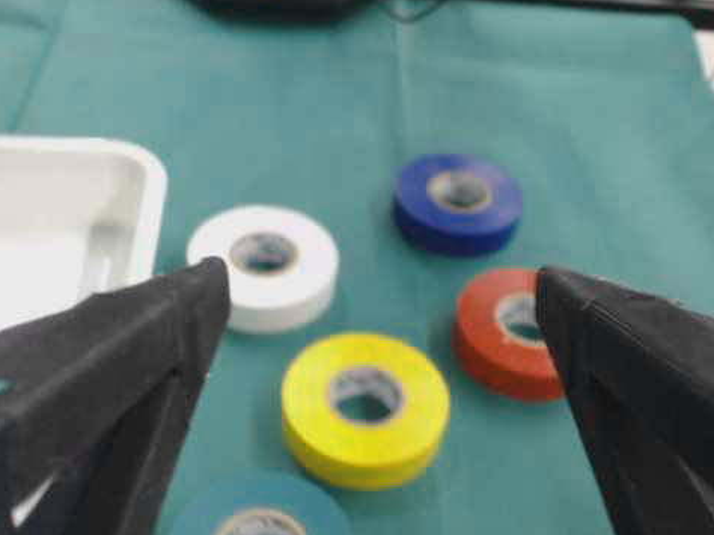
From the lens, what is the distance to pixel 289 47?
2.271 ft

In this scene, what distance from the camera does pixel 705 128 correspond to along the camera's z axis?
2.188 ft

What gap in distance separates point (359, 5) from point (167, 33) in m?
0.156

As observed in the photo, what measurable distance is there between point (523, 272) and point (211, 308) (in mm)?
362

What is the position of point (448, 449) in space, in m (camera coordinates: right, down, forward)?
(0.041, 0.083, 0.438)

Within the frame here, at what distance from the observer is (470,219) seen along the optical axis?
0.529 meters

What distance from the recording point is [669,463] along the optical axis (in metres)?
0.131

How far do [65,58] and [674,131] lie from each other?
422mm

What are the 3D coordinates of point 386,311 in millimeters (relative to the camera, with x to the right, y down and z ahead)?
(15, 23, 500)

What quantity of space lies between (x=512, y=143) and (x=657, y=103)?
0.133 m

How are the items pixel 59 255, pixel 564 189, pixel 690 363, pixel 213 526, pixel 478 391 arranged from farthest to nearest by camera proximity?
pixel 564 189 → pixel 59 255 → pixel 478 391 → pixel 213 526 → pixel 690 363

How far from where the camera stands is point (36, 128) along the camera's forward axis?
58.9cm

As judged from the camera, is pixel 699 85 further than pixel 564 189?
Yes

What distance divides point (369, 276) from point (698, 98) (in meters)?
0.329

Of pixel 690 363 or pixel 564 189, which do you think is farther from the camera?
pixel 564 189

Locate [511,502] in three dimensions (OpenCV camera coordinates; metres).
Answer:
(0.067, 0.103, 0.420)

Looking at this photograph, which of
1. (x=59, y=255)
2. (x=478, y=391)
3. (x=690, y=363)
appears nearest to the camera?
(x=690, y=363)

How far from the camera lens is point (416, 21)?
2.426 ft

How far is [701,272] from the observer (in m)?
0.550

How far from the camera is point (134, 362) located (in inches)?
4.98

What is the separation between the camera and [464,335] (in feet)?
1.527

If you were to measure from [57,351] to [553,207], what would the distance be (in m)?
0.496

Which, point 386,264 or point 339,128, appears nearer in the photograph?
point 386,264
